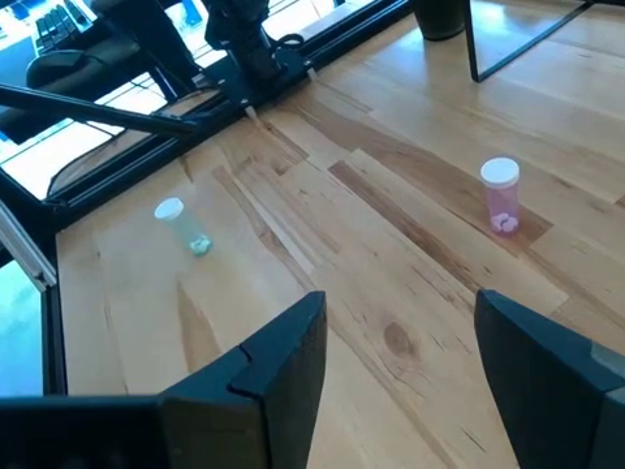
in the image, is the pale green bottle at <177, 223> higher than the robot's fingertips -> yes
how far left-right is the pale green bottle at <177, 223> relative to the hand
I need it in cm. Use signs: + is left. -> +19.3
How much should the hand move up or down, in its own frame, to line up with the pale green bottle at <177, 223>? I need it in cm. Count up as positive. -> -7.5
